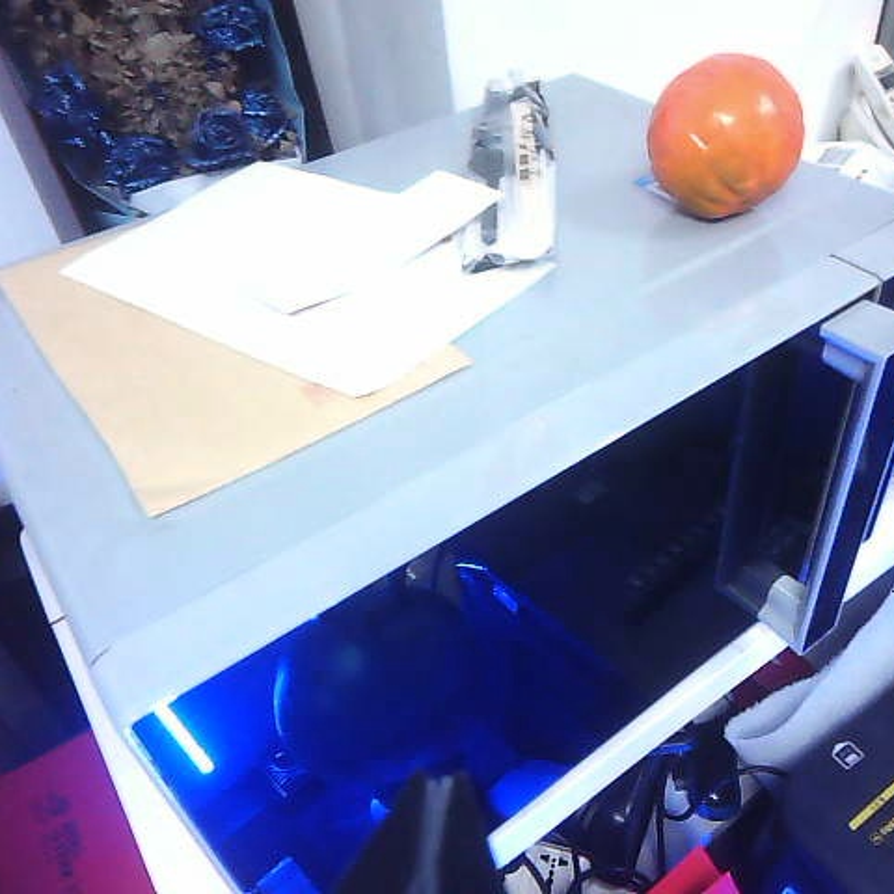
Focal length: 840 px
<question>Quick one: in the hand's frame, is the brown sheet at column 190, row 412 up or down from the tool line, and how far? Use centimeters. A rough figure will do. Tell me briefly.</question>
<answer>Move 8 cm down.</answer>
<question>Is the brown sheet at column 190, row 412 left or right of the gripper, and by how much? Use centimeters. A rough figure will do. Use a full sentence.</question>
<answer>With respect to the gripper tips, the lateral displacement of the brown sheet at column 190, row 412 is 13 cm left.</answer>
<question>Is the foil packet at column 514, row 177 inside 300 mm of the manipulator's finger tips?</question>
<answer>No.</answer>
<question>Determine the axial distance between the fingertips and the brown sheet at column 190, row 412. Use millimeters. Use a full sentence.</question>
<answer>To be level with the brown sheet at column 190, row 412, the gripper must still advance 245 mm.</answer>
